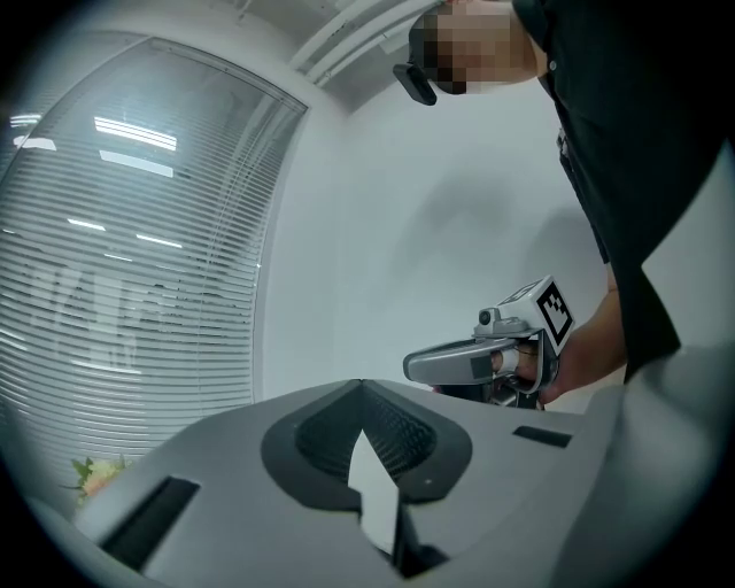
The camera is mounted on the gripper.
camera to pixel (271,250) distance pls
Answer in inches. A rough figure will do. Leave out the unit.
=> 22
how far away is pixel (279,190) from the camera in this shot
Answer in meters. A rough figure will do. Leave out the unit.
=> 0.60
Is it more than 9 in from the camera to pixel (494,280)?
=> Yes.
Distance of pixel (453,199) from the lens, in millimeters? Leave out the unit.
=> 456
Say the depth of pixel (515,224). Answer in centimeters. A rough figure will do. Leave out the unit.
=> 34
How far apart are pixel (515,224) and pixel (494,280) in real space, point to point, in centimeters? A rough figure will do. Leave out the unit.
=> 16
